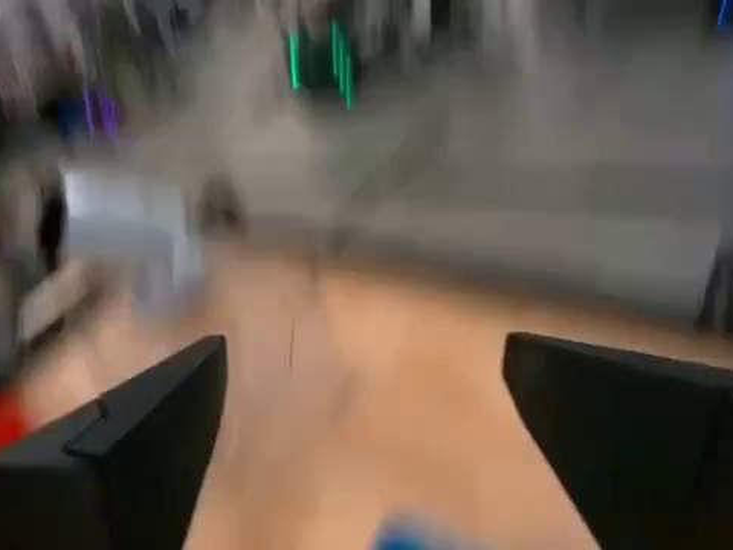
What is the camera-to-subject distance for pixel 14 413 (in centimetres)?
52.8

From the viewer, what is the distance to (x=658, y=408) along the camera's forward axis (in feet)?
0.226

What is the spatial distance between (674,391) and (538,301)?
306 mm

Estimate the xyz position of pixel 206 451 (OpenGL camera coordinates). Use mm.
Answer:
(-30, -33, -90)

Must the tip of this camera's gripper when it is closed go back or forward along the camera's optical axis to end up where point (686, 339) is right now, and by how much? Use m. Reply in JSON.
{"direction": "forward", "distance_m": 0.197}

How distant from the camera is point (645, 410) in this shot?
0.071 m

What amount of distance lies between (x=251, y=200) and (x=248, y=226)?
61 millimetres

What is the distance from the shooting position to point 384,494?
0.310 metres

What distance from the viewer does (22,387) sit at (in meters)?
0.560

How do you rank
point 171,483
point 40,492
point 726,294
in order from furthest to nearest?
1. point 726,294
2. point 171,483
3. point 40,492

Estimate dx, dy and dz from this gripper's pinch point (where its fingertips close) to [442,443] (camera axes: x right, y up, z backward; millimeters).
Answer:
(46, -88, -209)

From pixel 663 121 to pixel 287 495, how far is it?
165.3 centimetres

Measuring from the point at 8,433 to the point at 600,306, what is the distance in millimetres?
580

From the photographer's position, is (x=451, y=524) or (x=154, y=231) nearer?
(x=451, y=524)

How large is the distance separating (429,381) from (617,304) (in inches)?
5.25

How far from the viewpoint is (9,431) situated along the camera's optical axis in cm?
50.1

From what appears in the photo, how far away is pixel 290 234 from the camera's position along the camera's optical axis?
0.559 metres

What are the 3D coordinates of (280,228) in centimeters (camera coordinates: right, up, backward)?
(-10.3, 5.5, -57.9)

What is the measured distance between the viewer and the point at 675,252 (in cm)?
34.7

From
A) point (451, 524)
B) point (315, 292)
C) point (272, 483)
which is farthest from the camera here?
point (315, 292)

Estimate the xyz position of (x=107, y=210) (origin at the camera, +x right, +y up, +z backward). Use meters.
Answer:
(-0.288, 0.072, -0.528)

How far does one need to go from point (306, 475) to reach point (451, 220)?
10.15 inches

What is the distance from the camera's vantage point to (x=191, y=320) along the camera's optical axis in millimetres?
520

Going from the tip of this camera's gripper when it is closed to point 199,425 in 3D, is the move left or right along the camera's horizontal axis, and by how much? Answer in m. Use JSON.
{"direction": "left", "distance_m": 0.031}

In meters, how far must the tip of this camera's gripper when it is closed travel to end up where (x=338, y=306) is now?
0.337

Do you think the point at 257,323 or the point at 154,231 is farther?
the point at 154,231

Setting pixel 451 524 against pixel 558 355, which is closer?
pixel 558 355
